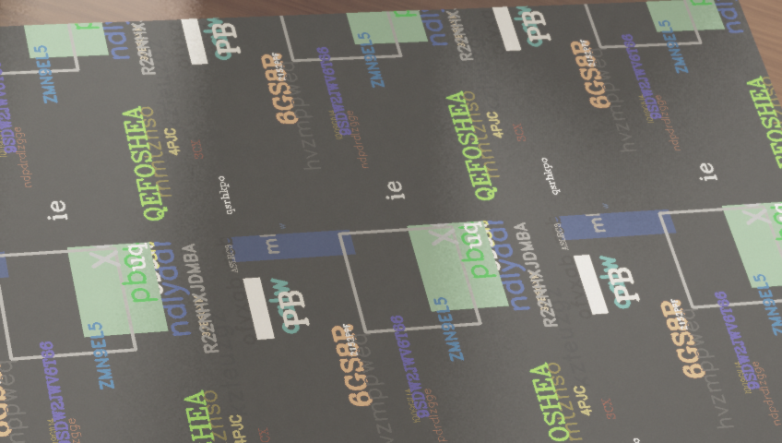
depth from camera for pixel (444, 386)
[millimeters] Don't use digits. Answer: Six hundred eighty-six millimetres.
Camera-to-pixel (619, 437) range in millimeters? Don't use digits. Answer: Six hundred eighty-seven millimetres.
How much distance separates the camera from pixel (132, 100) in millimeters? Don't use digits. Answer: Seven hundred twenty-three millimetres.
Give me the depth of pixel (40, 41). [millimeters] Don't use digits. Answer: Seven hundred twenty-nine millimetres.
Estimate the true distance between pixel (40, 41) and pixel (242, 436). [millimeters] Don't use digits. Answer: One hundred thirty-six millimetres.
